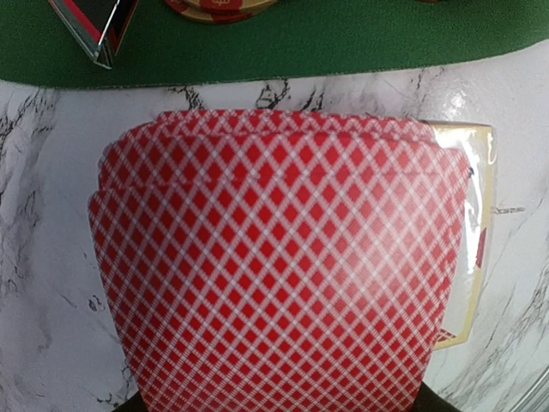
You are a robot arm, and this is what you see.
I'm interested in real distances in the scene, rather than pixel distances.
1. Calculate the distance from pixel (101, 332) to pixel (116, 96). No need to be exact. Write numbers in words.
eighty-seven millimetres
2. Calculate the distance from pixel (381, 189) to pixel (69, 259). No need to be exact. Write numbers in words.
one hundred four millimetres
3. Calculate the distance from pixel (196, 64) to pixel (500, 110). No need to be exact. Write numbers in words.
ninety-eight millimetres
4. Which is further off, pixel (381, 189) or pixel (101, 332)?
pixel (101, 332)
